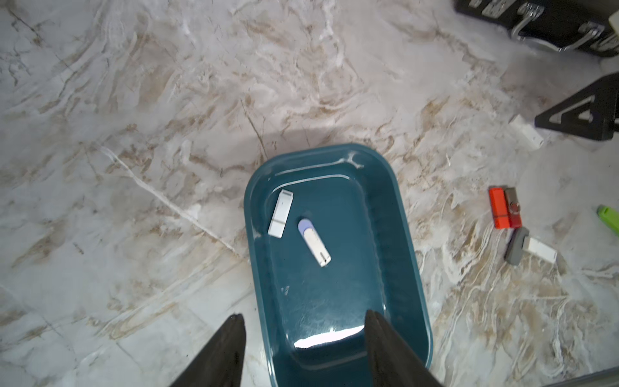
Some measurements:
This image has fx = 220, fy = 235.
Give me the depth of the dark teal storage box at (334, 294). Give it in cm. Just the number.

27.3

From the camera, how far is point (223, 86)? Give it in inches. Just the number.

11.5

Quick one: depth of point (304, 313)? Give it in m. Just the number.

0.266

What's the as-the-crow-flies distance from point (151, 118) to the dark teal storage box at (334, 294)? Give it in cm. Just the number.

31.3

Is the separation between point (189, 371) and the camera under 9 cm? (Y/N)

Y

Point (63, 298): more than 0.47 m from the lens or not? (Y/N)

N

